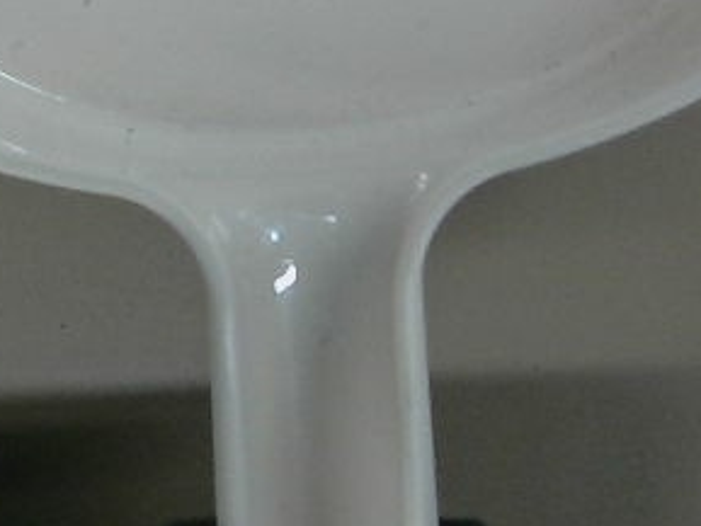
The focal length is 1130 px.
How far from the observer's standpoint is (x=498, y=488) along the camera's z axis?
10.08 inches

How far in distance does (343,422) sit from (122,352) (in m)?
0.102

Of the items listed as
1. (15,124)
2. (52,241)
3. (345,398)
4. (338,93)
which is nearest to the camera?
(345,398)

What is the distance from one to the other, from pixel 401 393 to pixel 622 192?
0.356ft

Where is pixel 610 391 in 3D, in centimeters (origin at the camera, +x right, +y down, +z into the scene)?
(5.6, 2.8, 25.4)

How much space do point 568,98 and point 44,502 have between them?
0.470 ft

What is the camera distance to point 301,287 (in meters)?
0.160

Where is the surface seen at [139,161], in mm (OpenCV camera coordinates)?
(-34, -17, 181)

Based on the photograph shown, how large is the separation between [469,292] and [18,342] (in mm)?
99

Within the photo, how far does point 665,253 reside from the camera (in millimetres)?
249

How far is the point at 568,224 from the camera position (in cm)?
24.7

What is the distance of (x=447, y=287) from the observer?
0.248m

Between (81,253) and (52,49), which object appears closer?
(52,49)

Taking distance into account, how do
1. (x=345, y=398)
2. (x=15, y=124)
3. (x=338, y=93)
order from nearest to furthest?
(x=345, y=398) → (x=15, y=124) → (x=338, y=93)

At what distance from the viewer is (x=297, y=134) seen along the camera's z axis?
206 millimetres

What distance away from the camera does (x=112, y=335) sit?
0.806 ft

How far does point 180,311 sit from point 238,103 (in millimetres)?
51

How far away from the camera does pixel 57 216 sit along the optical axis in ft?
0.791

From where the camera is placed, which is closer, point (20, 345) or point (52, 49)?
point (52, 49)

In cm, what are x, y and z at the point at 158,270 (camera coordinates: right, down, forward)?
(-4.2, 0.2, 24.4)

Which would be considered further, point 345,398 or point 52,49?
point 52,49

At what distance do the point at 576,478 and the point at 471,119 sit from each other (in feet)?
0.309

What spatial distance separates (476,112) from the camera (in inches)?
8.23
